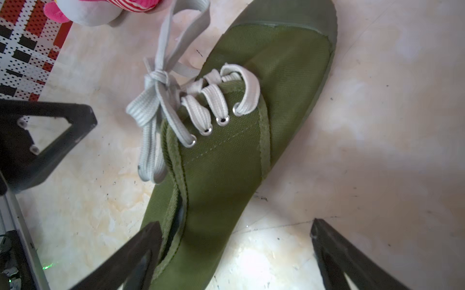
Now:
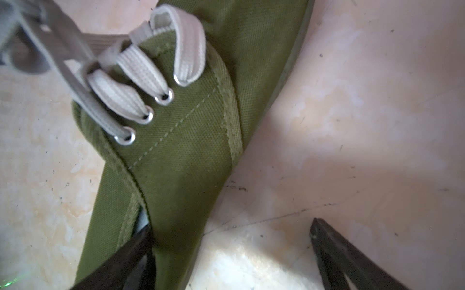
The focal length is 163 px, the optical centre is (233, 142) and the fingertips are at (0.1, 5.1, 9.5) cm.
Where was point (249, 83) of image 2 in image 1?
[279, 121]
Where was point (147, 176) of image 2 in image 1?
[193, 174]
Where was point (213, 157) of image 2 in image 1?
[248, 169]
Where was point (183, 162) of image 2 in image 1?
[224, 168]
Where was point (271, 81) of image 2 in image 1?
[295, 122]
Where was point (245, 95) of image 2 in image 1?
[275, 129]
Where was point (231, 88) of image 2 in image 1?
[268, 124]
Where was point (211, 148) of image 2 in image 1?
[248, 163]
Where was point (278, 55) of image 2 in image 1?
[302, 104]
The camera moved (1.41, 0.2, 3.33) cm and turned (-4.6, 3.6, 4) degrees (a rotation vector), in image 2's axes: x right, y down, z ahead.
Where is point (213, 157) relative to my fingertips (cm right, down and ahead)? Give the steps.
Match in image 1: (248, 169)
Lens distortion: small
Corrected for the turn = (248, 169) rotated by (4.6, -3.6, -4) degrees = (239, 155)
Shift in x = 239 − 213 = 26 px
Pixels from centre = 239 − 233 = 6 px
Depth = (focal length × move right − pixels from centre × move ahead) ÷ shift = (163 × 1.41 − 6 × 3.33) ÷ 26 = (229.83 − 19.98) ÷ 26 = 209.85 ÷ 26 = 8.1 cm
Right of the camera = (x − centre x) × depth ÷ focal length = (213 − 233) × 8.1 ÷ 163 = -1.0 cm
Down from the camera = (y − centre y) × depth ÷ focal length = (157 − 142) × 8.1 ÷ 163 = 0.7 cm
Offset = (right, down, depth) − fingertips = (-1.0, 0.7, 8.1) − (0.1, 5.1, 9.5) = (-1.1, -4.4, -1.4) cm
Between the fingers? no
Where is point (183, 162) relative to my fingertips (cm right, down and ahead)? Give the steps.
Match in image 1: (224, 168)
Lens distortion: small
Corrected for the turn = (224, 168) rotated by (4.6, -3.6, -4) degrees = (215, 156)
Shift in x = 215 − 183 = 32 px
Pixels from centre = 215 − 233 = -18 px
Depth = (focal length × move right − pixels from centre × move ahead) ÷ shift = (163 × 1.41 − (-18) × 3.33) ÷ 32 = (229.83 − (-59.94)) ÷ 32 = 289.77 ÷ 32 = 9.1 cm
Right of the camera = (x − centre x) × depth ÷ focal length = (183 − 233) × 9.1 ÷ 163 = -2.8 cm
Down from the camera = (y − centre y) × depth ÷ focal length = (162 − 142) × 9.1 ÷ 163 = 1.1 cm
Offset = (right, down, depth) − fingertips = (-2.8, 1.1, 9.1) − (0.1, 5.1, 9.5) = (-2.9, -4.0, -0.4) cm
Between the fingers? no
